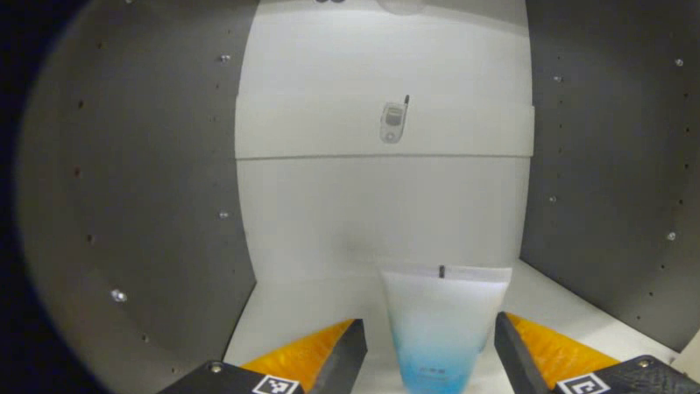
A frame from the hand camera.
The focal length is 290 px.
### Which one is more in the foreground, the spot at pixel 251,244 or the spot at pixel 425,363? Reply in plain English.
Of the two, the spot at pixel 251,244 and the spot at pixel 425,363, the one nearest the camera is the spot at pixel 425,363.

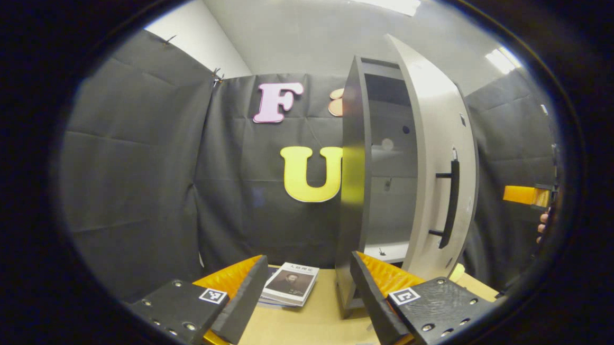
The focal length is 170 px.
### Which one is more in the foreground, the spot at pixel 201,243 or the spot at pixel 398,212? Reply in plain English.
Of the two, the spot at pixel 201,243 and the spot at pixel 398,212, the one nearest the camera is the spot at pixel 398,212.

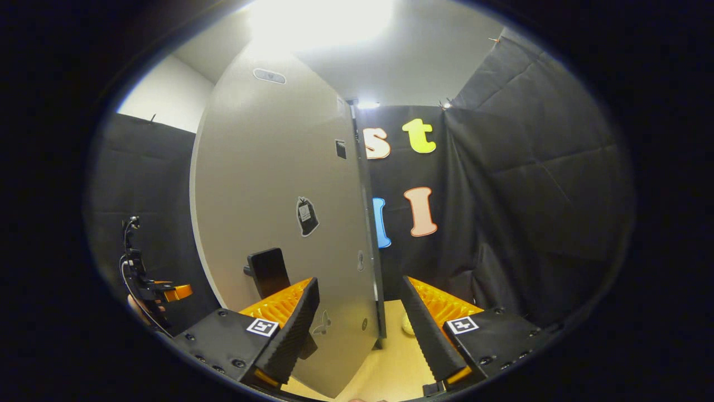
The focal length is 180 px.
### Which one is more in the foreground, the spot at pixel 492,213 or the spot at pixel 452,216? Reply in plain English.
Of the two, the spot at pixel 492,213 and the spot at pixel 452,216, the one nearest the camera is the spot at pixel 492,213.

